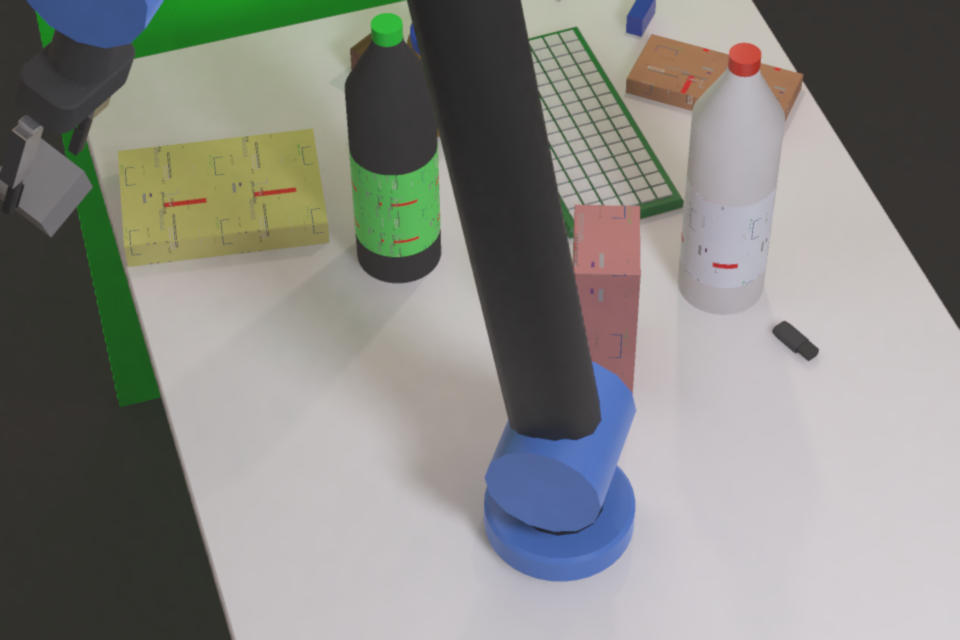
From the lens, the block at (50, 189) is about 1.9 metres away.
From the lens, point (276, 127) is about 2.4 metres away.
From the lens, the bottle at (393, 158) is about 2.1 metres away.
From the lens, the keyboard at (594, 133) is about 2.3 metres away.
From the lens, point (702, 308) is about 2.2 metres away.
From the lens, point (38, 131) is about 1.8 metres away.
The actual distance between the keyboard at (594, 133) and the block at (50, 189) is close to 0.7 metres.
